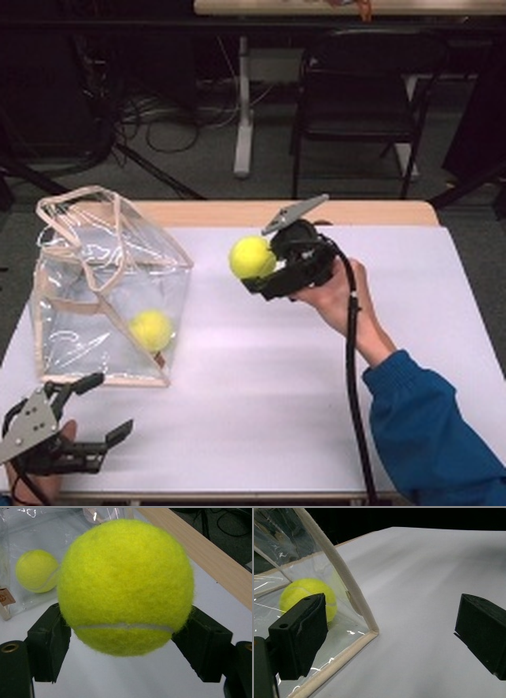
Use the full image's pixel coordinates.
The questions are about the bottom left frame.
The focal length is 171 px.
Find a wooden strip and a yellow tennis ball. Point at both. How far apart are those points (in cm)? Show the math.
Wooden strip: at (216, 563), depth ≈ 35.1 cm
Yellow tennis ball: at (125, 587), depth ≈ 5.9 cm
Gap in the image plane ≈ 23.3 cm
Depth gap = 35.1 - 5.9 = 29.2 cm
Straight-line distance = √(gap in the image plane² + depth gap²) = √(23.3² + 29.2²) = 37.4 cm
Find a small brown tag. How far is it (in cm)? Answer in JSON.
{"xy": [2, 597], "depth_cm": 23.9}
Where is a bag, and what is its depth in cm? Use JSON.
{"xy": [43, 532], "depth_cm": 36.5}
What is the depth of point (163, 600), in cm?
6.1
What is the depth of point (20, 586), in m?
0.30
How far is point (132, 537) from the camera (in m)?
0.06
